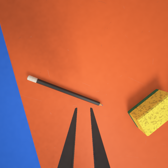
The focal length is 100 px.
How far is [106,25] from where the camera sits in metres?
0.167

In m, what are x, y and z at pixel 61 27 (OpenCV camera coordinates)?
(-0.035, -0.090, 0.154)

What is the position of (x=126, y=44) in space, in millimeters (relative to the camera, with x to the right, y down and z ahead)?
(81, -75, 182)

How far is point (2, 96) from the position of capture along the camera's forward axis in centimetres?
88.6

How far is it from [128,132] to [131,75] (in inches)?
5.57

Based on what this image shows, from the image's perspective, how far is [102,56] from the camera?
17.9 cm

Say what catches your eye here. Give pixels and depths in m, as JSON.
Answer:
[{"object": "sponge", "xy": [153, 111], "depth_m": 0.191}, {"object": "pencil", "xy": [62, 90], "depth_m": 0.170}]

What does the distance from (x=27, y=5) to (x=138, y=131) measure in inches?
13.21

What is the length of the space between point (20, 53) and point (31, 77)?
0.040 metres

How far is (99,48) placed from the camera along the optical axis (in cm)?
17.4

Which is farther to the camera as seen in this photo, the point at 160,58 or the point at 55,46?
the point at 160,58

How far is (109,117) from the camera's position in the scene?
21.4 cm

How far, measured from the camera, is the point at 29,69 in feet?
0.521

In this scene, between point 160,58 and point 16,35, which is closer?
point 16,35

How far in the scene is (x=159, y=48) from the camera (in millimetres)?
199

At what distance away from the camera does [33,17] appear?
0.144m

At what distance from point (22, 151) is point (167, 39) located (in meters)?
1.448
